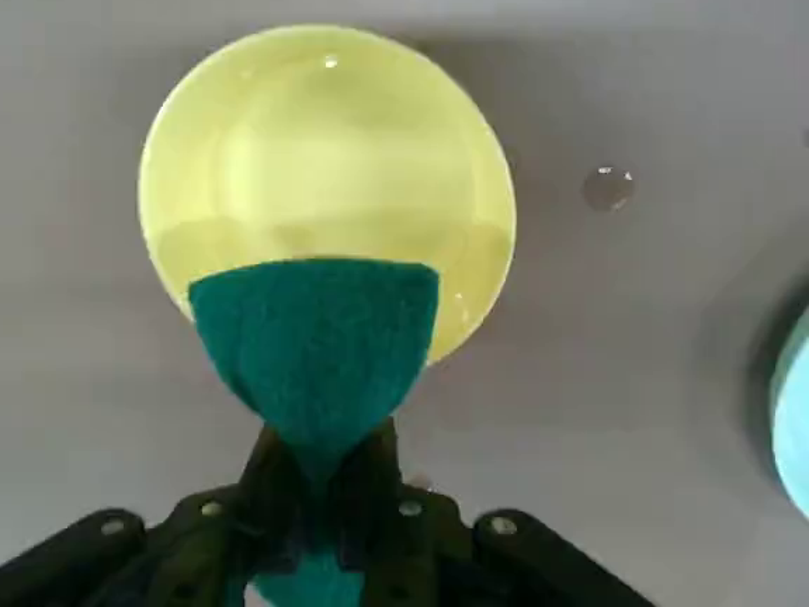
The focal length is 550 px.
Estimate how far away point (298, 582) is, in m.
0.12
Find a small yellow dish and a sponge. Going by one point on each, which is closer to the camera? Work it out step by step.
Small yellow dish: at (329, 144), depth ~ 19.8 cm
Sponge: at (313, 346), depth ~ 13.2 cm
Compare the depths: 13.2 < 19.8
Closer: sponge
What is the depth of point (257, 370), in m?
0.13
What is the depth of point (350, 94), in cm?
18.9
